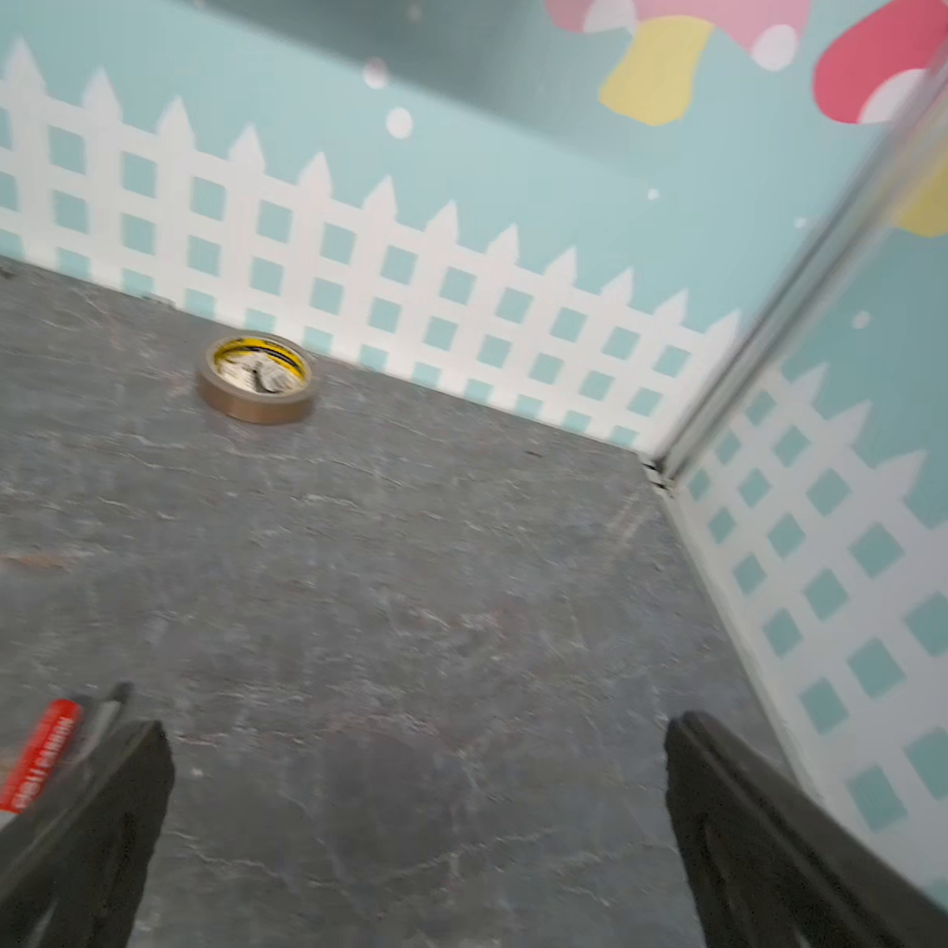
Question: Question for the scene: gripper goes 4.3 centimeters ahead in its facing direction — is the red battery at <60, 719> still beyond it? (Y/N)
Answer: Y

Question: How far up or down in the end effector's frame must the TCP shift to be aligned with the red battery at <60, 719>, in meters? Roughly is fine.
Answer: Move the gripper 0.11 meters down.

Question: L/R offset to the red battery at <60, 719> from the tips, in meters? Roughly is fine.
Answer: Approximately 0.15 meters to the left.

